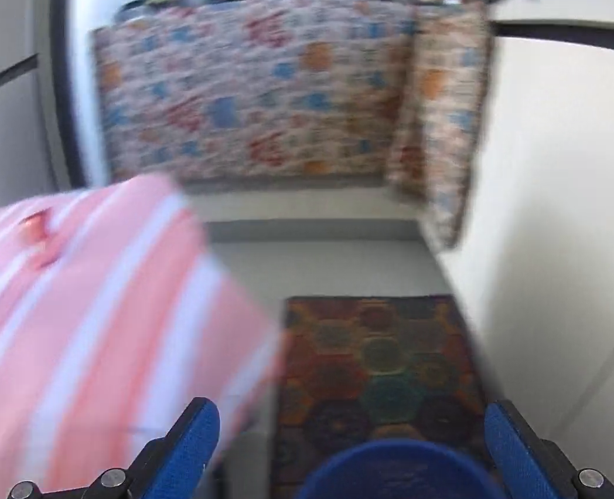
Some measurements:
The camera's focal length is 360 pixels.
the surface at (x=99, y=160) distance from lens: 100 cm
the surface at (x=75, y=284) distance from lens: 30 cm
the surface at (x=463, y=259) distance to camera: 80 cm
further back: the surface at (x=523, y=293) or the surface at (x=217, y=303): The surface at (x=523, y=293)
